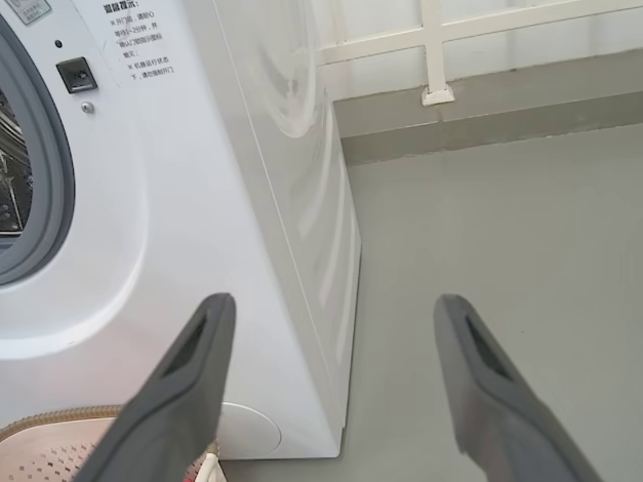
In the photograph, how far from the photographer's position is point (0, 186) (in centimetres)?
71.8

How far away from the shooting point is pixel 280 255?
439 mm

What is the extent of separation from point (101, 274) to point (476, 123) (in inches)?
37.31

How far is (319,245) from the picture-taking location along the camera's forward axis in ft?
1.932

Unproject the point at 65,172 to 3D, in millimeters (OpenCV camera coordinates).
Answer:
(-205, -54, 404)

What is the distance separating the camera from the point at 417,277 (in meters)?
0.849

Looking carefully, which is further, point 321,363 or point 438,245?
point 438,245

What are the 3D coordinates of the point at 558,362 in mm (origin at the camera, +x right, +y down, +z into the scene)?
(305, 157, 641)

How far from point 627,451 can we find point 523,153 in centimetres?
74.8

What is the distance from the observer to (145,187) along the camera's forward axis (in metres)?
0.382

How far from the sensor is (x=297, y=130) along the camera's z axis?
552mm

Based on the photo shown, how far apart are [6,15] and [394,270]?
66.6 cm

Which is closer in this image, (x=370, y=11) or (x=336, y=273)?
(x=336, y=273)

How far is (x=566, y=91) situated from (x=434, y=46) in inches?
12.57

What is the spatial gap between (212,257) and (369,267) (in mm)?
516

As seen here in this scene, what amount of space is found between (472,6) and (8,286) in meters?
1.152

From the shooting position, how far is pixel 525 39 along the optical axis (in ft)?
4.192

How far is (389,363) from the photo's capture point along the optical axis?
70.3cm

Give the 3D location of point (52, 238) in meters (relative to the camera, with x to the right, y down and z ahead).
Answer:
(-0.237, -0.002, 0.442)

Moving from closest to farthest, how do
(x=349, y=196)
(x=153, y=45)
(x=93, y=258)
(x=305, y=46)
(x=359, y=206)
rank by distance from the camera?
(x=153, y=45) → (x=93, y=258) → (x=305, y=46) → (x=349, y=196) → (x=359, y=206)

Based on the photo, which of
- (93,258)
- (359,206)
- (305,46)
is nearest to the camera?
(93,258)

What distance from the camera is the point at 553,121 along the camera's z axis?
114.1 cm

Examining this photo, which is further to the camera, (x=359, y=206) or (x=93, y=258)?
(x=359, y=206)
